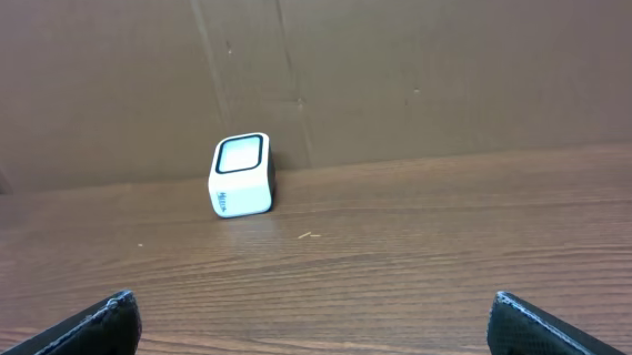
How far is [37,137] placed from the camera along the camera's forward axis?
783 mm

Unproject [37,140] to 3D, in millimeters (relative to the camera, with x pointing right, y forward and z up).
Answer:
(-621, 789, 83)

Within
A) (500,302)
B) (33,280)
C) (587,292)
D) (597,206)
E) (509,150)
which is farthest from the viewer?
(509,150)

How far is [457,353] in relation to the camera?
27.7 centimetres

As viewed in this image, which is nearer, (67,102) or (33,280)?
(33,280)

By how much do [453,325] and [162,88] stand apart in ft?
2.00

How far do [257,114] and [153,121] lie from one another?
0.22 metres

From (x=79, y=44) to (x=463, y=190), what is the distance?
0.71m

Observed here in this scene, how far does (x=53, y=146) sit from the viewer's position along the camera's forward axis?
0.79m

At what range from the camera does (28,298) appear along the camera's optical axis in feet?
1.45

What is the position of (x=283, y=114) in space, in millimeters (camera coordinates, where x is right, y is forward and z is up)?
(-57, 635, 110)

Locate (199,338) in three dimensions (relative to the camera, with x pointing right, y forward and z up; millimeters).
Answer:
(-110, 336, -152)

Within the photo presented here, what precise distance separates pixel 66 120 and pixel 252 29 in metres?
0.47

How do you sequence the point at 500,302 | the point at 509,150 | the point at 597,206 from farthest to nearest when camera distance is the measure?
the point at 509,150
the point at 597,206
the point at 500,302

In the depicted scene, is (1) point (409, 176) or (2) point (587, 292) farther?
(1) point (409, 176)

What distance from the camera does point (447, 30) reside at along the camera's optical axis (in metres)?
0.52

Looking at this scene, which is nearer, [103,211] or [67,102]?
[103,211]

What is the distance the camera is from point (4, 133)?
0.80 metres

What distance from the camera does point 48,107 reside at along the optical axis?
0.74m

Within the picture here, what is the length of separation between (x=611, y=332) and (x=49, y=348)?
350mm

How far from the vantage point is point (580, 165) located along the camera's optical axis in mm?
494

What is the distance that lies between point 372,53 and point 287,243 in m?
0.32

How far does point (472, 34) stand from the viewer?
1.696ft
